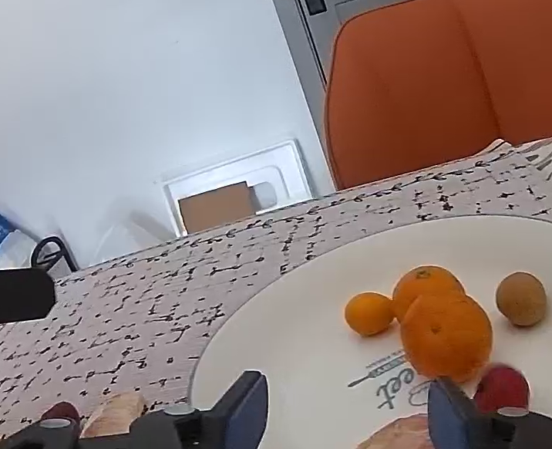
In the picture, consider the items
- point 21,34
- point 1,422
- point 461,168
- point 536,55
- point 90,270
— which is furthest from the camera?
point 21,34

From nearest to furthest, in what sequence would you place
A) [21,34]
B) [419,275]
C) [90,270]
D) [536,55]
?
[419,275], [90,270], [536,55], [21,34]

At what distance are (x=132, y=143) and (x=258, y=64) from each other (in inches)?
19.62

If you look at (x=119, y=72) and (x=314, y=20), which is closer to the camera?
(x=314, y=20)

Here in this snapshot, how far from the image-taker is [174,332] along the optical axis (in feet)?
1.307

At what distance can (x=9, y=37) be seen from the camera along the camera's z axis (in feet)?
5.843

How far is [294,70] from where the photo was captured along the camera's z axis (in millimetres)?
1705

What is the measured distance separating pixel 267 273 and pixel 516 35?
54.8 centimetres

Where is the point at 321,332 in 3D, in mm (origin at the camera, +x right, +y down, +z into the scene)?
(25, 60, 316)

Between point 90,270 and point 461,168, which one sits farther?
point 90,270

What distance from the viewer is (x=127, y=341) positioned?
412mm

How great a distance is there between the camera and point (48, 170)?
1.952 meters

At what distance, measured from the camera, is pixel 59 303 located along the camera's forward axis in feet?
1.823

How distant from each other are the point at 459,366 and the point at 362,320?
7.9 centimetres

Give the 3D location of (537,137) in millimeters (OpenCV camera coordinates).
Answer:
(363, -125, 741)

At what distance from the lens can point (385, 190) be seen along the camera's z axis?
51.8cm

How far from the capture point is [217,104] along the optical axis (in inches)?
69.97

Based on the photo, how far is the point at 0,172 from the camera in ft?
6.501

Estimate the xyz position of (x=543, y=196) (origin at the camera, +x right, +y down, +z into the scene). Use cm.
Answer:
(19.2, -2.2, 38.4)

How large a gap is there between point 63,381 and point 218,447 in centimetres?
33.8

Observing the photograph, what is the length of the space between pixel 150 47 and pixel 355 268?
5.202 feet

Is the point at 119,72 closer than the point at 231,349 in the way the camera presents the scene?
No

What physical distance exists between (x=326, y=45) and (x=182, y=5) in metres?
0.463
